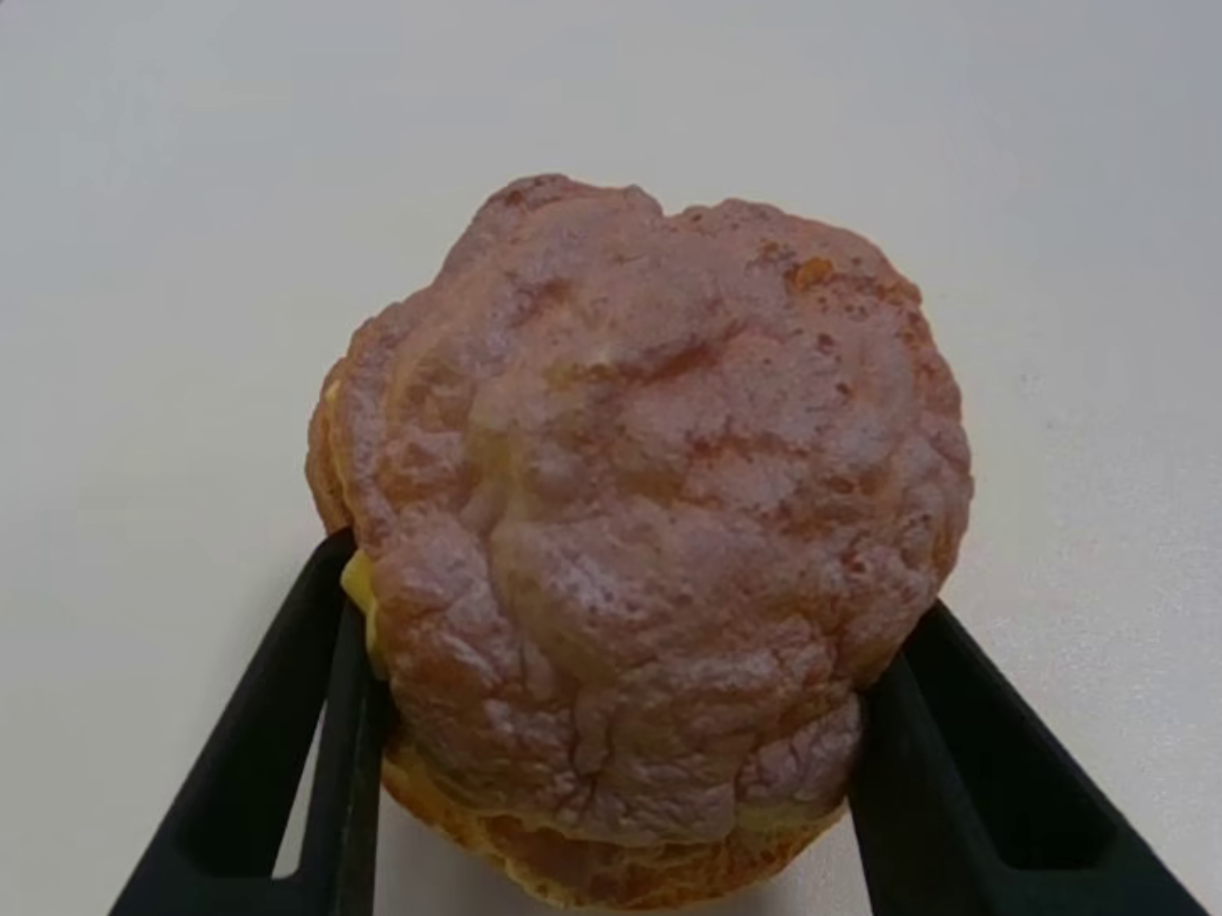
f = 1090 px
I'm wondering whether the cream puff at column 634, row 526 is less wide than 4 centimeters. no
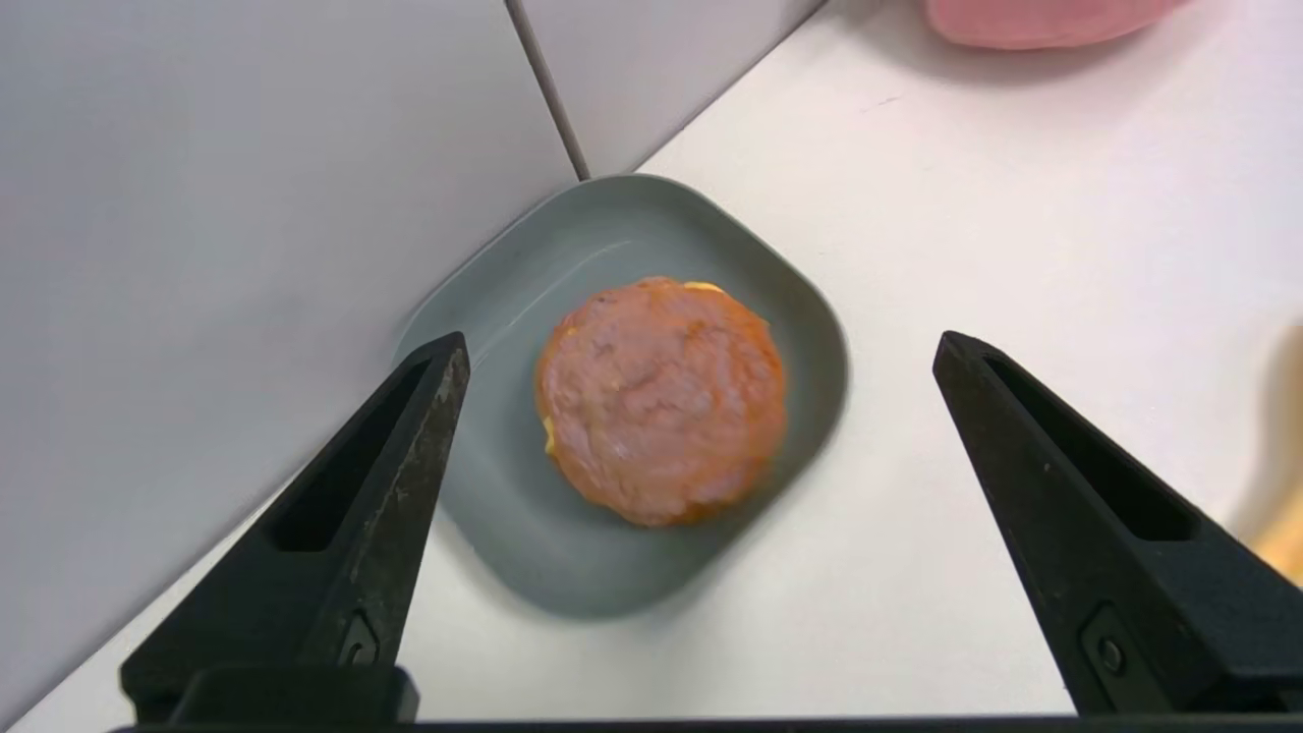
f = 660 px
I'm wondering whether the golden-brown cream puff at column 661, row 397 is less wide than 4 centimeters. no
